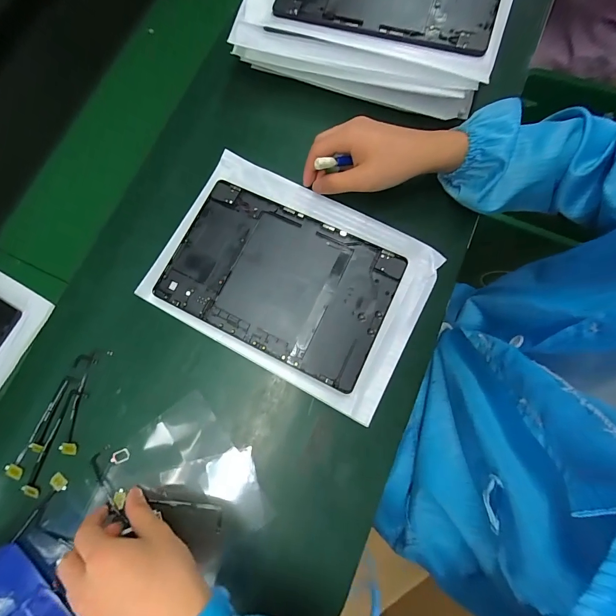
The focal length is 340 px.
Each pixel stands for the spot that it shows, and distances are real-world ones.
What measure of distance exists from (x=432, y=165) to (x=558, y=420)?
0.235 meters

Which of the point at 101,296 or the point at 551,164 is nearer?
the point at 551,164

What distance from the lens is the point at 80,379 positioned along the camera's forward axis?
351mm

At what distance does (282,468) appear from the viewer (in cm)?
34.1

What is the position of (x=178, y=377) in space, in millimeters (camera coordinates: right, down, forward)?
(-137, 73, 355)

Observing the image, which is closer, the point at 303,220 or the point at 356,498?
the point at 356,498

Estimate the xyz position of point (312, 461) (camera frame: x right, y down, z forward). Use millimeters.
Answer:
(3, 147, 342)

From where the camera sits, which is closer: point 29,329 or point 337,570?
point 337,570

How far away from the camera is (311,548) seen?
0.327 m

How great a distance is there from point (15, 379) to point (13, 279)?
0.116 metres

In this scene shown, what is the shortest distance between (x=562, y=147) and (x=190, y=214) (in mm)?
384

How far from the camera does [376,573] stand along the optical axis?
77.7 cm

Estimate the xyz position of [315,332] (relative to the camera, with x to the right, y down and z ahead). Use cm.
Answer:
(0.6, 2.5, 36.0)

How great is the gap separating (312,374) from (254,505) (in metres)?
0.132

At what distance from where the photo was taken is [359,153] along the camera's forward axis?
33.1 cm

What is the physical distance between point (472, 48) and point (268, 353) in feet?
1.231

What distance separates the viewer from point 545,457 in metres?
0.252

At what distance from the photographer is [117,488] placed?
1.092ft

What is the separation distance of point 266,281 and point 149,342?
0.141 meters

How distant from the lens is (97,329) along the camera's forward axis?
0.360 metres

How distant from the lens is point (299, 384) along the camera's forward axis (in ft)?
1.144
